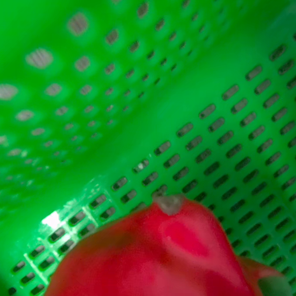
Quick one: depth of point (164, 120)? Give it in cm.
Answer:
I'd say 11.8 cm.
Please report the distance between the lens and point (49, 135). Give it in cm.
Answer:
About 8.2 cm.
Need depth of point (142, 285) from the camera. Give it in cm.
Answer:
6.4 cm.
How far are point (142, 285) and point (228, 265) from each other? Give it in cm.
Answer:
Somewhere around 2.5 cm.
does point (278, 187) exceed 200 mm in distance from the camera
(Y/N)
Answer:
N
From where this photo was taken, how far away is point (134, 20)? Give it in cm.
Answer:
The camera is 6.3 cm from point (134, 20).
